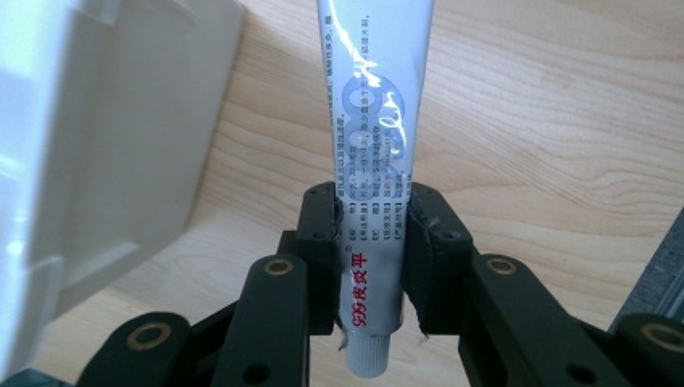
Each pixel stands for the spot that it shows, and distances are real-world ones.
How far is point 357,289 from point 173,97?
11.9cm

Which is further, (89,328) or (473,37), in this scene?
(89,328)

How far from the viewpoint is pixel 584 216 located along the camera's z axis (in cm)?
20.8

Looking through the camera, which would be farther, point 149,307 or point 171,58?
point 149,307

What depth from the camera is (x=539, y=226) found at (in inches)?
8.28

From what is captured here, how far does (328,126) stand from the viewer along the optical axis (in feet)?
0.684

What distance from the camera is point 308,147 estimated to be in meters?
0.212

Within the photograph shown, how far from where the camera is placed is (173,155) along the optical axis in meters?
0.173

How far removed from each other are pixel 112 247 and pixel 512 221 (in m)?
0.210

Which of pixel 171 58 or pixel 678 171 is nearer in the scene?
pixel 171 58

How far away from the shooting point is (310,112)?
208mm

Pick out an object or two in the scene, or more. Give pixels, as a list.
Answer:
- tube (375, 137)

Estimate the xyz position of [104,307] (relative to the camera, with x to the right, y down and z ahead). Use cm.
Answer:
(-16.4, 7.9, 24.1)

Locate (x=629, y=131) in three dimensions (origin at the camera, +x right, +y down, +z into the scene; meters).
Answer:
(0.164, -0.035, 0.198)

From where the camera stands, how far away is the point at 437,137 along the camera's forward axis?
0.674 feet

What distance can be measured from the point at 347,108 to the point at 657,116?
211 mm

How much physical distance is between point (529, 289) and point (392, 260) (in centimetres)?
3.7

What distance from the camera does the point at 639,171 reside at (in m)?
0.201
